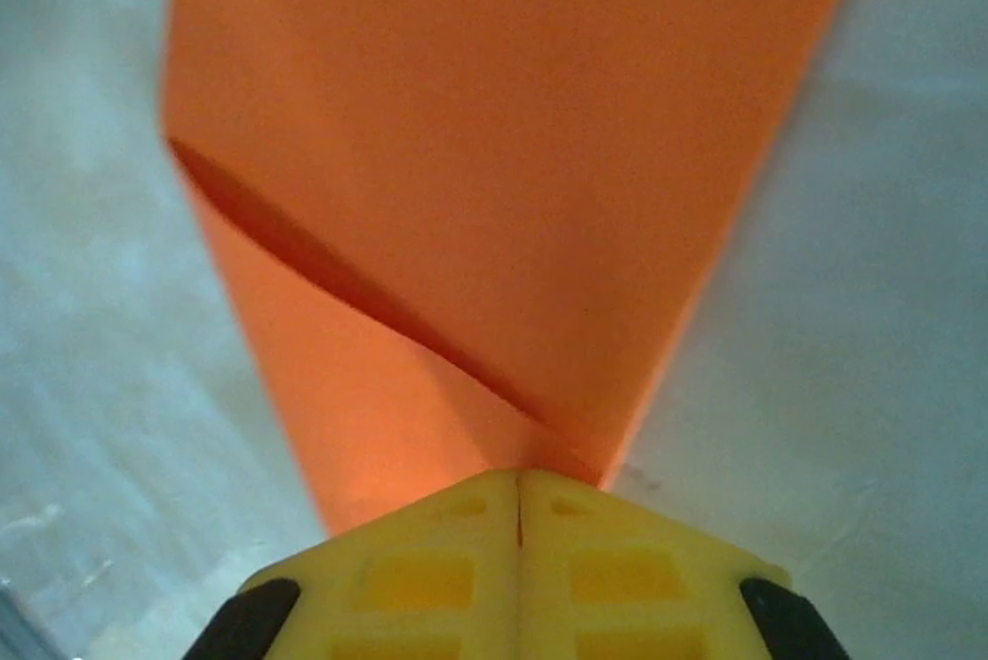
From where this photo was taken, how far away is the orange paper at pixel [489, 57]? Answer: Around 8.4 centimeters
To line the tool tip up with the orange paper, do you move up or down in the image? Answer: Up
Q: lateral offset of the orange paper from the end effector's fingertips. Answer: 0.3 centimeters to the left
